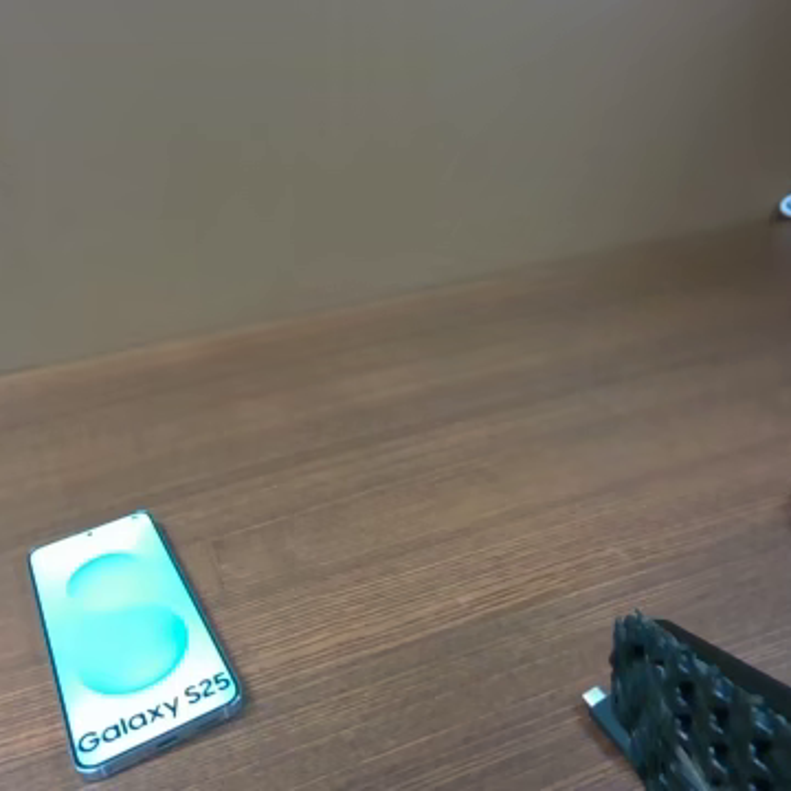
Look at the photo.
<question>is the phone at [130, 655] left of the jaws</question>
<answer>Yes.</answer>
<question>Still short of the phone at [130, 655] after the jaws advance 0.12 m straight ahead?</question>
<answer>Yes.</answer>
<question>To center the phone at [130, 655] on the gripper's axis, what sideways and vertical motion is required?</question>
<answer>0.072 m to the left / 0.167 m down.</answer>
